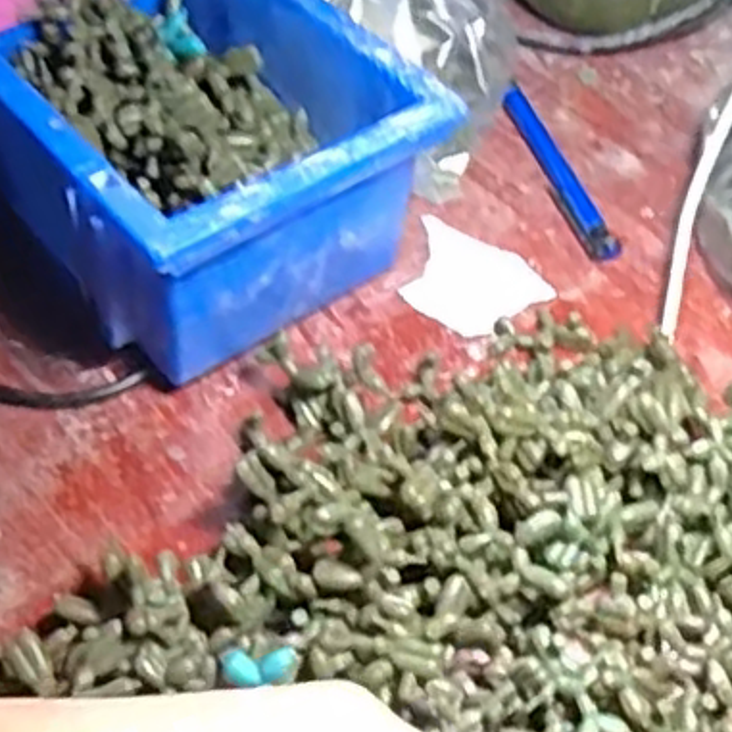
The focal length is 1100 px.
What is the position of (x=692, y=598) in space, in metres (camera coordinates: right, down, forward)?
(0.098, 0.070, 0.333)

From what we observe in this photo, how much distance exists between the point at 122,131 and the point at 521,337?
15.7cm

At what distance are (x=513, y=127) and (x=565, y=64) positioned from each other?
51 millimetres

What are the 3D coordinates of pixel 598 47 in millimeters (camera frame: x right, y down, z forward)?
(103, -141, 490)

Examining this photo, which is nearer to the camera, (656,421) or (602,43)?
(656,421)

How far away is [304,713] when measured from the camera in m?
0.224

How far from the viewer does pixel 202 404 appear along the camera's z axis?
1.234ft

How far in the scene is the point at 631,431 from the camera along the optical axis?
1.114 ft

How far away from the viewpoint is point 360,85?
15.08 inches

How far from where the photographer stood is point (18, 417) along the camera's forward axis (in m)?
0.368

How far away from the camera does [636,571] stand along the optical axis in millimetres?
329

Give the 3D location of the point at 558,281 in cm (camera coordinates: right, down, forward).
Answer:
(7.3, -3.2, 41.9)

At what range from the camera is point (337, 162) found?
33.5 centimetres

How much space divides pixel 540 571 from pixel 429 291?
0.439 feet

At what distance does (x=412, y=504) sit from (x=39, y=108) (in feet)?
0.534

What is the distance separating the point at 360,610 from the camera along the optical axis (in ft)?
1.017

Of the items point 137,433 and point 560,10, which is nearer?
point 137,433

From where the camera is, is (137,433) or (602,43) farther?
(602,43)

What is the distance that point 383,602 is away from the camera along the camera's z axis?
0.309m

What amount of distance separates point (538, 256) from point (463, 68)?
0.268 ft
